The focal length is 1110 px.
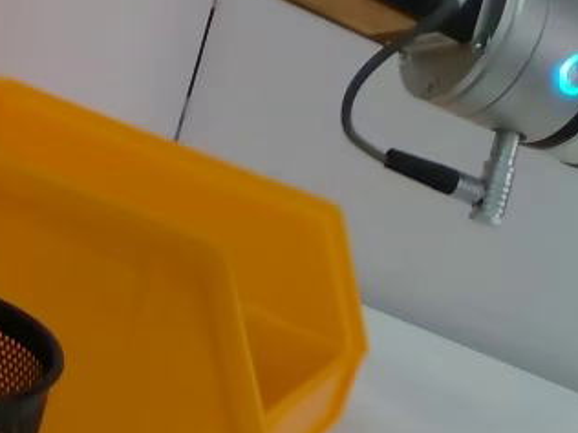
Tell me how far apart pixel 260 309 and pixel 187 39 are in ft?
1.204

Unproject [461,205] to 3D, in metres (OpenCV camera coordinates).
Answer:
(0.125, -0.008, 0.804)

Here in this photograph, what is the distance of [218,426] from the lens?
398mm

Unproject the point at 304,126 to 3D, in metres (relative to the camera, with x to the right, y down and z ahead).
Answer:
(0.012, -0.067, 0.839)

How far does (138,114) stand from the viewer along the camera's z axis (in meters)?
0.807

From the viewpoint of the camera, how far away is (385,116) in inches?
32.12

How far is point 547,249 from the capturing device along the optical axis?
786mm

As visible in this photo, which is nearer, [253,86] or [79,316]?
[79,316]

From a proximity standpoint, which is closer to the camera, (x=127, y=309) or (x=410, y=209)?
(x=127, y=309)

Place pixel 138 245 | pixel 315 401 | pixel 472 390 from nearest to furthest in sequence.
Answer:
pixel 138 245 < pixel 315 401 < pixel 472 390

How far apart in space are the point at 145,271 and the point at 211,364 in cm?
4.0

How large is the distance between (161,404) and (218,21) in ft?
1.628

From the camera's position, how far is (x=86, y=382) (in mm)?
414

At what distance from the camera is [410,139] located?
811 mm

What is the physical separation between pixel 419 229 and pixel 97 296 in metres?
0.445

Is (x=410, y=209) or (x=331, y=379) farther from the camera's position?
(x=410, y=209)

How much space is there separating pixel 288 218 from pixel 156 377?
0.421ft

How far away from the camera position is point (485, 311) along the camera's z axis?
807 mm

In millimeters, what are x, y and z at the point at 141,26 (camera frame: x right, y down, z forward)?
(-98, -127, 764)

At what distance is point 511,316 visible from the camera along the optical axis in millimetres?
800

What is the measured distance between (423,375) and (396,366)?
1.8 cm

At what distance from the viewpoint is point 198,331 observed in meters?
0.392

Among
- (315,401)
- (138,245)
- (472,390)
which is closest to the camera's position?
(138,245)
